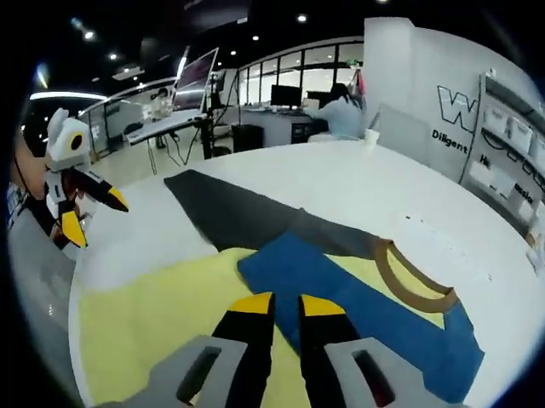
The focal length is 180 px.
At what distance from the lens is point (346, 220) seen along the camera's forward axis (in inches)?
10.52

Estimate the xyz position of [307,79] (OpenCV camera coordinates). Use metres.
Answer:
(0.577, -3.104, 3.311)

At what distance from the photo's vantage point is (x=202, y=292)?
15.7 centimetres

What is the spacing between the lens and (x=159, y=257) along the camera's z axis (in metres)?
0.189

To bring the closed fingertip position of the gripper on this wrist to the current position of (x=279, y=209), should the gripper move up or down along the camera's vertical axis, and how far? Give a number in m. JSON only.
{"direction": "up", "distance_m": 0.061}

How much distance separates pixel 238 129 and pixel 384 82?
223.8 centimetres

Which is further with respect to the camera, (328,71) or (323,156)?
(328,71)

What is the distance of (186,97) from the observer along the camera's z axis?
1.660ft

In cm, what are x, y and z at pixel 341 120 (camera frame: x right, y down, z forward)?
(62.4, -99.8, 168.2)

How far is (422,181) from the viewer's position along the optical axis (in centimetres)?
45.2

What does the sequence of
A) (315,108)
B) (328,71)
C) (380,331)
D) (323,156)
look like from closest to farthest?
(380,331)
(323,156)
(315,108)
(328,71)

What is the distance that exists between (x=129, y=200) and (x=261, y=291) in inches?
14.43

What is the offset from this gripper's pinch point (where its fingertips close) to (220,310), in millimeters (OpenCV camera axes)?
(-70, 37, 17)

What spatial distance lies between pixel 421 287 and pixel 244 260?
0.703 feet

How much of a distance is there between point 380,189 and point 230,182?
1.083 feet

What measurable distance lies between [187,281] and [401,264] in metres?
0.256

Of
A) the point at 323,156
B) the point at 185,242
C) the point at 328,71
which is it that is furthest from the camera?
the point at 328,71

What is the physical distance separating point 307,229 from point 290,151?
1.244ft

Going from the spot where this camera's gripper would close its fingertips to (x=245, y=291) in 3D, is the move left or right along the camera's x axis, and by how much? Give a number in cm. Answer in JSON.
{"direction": "left", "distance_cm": 4.8}

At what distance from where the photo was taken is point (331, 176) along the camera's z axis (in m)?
0.404

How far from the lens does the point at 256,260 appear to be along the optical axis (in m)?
0.190

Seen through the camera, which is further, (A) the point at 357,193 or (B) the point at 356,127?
(B) the point at 356,127

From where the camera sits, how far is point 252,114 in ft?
7.747

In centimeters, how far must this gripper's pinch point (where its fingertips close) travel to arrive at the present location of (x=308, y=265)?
6.6

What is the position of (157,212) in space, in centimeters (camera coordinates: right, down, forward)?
(-22.3, 0.0, 26.6)

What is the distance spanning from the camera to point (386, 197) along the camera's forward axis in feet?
1.107

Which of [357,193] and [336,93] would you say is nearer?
[357,193]
